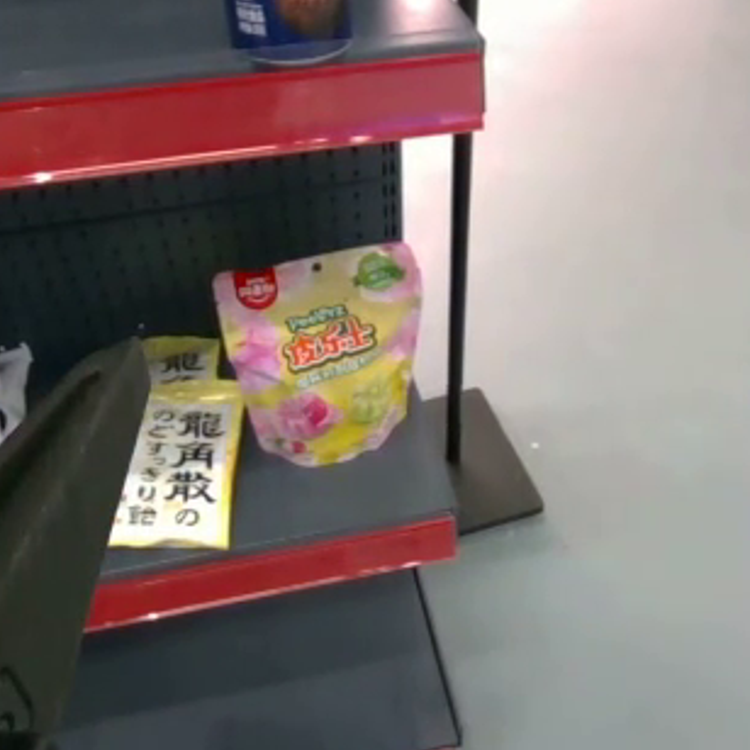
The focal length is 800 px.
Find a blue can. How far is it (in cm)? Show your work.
Position in the image: (308, 28)
Endpoints: (230, 10), (349, 10)
Span in the image = 349 - 230 = 119 px
Actual span ≈ 5.8 cm
Distance = focal length * actual span / span in the image = 800 * 5.8 / 119 = 39.0 cm
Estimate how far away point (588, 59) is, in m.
2.533
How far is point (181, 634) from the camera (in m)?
1.085
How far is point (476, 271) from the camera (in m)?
1.841
